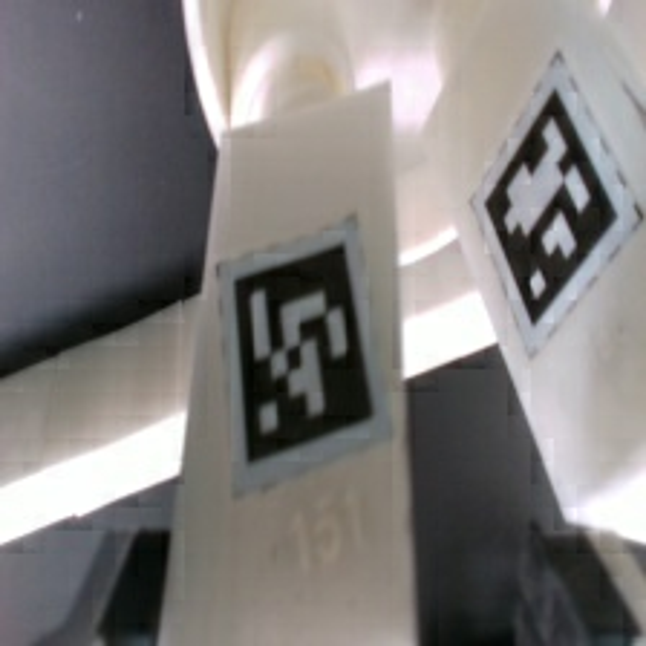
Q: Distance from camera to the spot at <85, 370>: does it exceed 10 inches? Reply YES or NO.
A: NO
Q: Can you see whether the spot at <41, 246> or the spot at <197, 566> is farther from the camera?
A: My answer is the spot at <41, 246>.
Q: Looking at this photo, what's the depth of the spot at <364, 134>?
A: It's about 3.8 inches away.
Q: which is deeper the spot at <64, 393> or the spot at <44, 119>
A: The spot at <64, 393> is deeper.
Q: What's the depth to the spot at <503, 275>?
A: The camera is 4.1 inches from the spot at <503, 275>.
